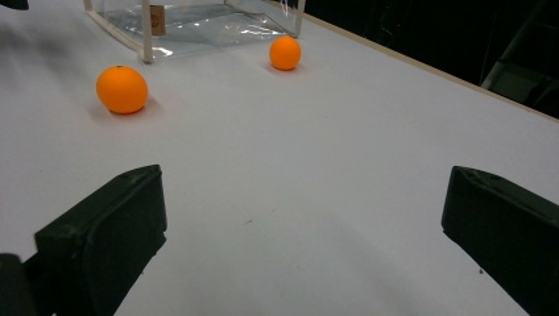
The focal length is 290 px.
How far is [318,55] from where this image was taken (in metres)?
0.422

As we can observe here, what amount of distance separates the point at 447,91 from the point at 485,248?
378mm

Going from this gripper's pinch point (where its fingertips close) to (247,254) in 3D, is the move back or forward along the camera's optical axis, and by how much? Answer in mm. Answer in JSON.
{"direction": "forward", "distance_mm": 58}

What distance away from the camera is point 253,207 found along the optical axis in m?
0.198

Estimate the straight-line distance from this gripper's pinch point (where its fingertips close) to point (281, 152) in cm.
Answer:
13.5

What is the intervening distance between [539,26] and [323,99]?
1.551 metres

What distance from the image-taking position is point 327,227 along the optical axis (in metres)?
0.194

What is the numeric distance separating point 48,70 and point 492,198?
1.245 feet

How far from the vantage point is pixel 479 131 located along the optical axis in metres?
0.320

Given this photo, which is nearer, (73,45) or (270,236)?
(270,236)

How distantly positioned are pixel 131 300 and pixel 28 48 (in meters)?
0.337

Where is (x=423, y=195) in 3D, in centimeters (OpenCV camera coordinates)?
(11.6, 3.1, 22.9)

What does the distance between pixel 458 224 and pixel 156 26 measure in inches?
13.50

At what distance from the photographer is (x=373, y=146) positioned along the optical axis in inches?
10.63

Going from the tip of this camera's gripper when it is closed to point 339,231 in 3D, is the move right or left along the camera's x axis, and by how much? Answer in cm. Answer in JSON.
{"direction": "right", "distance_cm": 3.2}

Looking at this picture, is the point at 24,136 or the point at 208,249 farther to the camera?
the point at 24,136

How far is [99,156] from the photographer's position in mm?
214

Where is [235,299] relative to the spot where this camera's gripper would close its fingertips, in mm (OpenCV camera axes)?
(-32, 69, 38)

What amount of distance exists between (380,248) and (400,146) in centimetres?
12.4

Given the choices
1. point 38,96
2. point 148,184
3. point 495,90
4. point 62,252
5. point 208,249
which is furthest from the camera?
point 495,90

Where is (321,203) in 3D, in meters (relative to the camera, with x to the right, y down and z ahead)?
(0.031, 0.034, 0.209)

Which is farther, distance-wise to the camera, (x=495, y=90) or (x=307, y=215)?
(x=495, y=90)

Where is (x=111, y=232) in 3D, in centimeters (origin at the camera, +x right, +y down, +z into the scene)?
(-3.6, 1.6, 6.1)

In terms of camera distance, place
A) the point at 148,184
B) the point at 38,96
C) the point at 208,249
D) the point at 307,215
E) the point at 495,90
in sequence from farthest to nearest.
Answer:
1. the point at 495,90
2. the point at 38,96
3. the point at 307,215
4. the point at 208,249
5. the point at 148,184

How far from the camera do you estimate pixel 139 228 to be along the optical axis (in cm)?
7.0

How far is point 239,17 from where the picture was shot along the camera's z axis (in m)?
0.489

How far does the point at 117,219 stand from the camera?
0.206 feet
